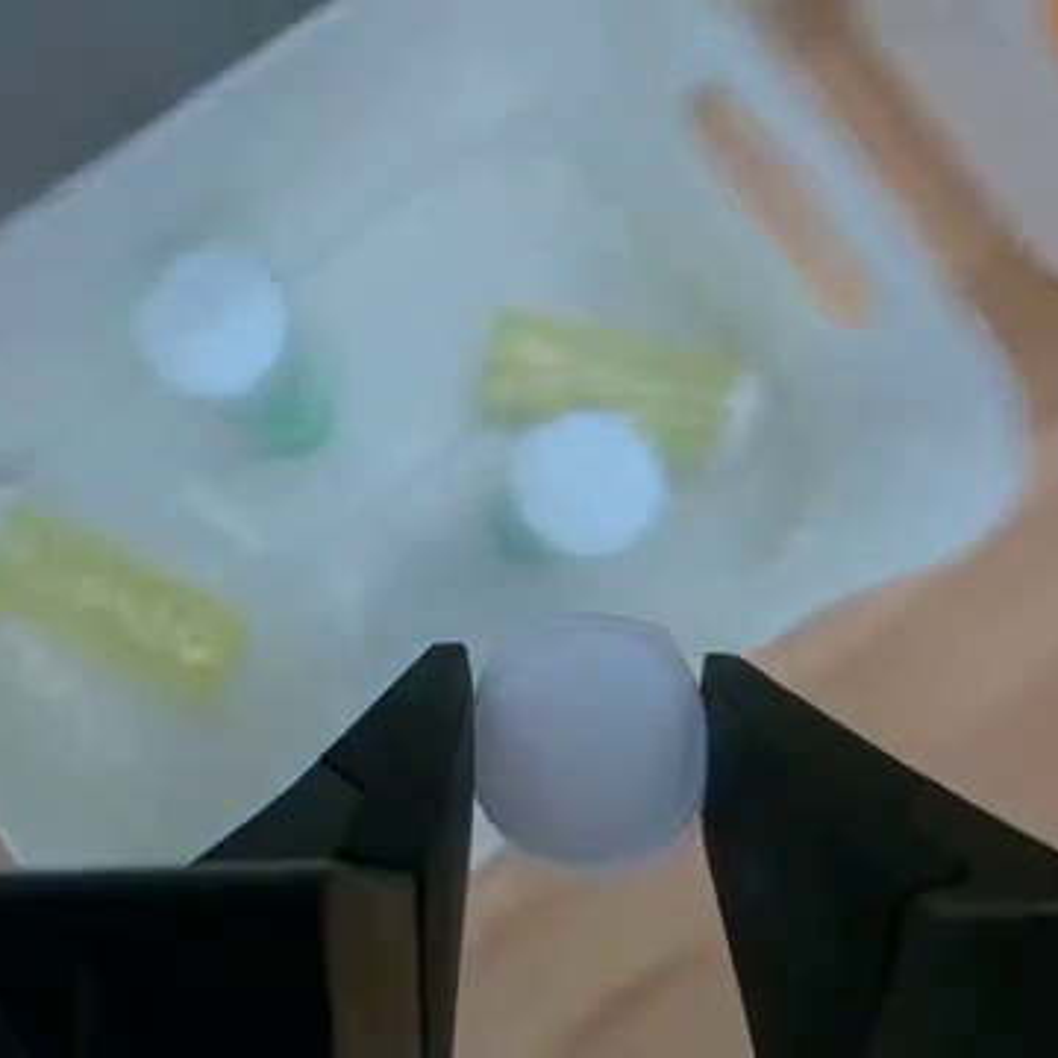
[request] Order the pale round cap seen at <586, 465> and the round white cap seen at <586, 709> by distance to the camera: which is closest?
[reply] The round white cap is closer to the camera.
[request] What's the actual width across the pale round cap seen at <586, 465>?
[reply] Approximately 2.9 cm.
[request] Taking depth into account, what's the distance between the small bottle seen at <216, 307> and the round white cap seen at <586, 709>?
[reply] Roughly 11.7 cm in a straight line.
